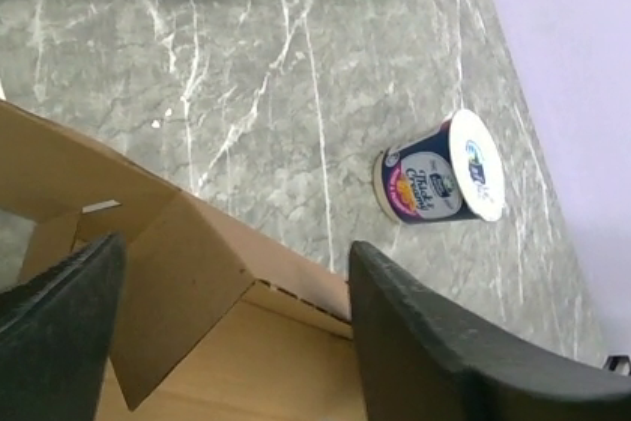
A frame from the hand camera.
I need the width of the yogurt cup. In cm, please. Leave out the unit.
6.0
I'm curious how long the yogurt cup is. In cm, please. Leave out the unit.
8.4
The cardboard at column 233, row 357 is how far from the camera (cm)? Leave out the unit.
27.8
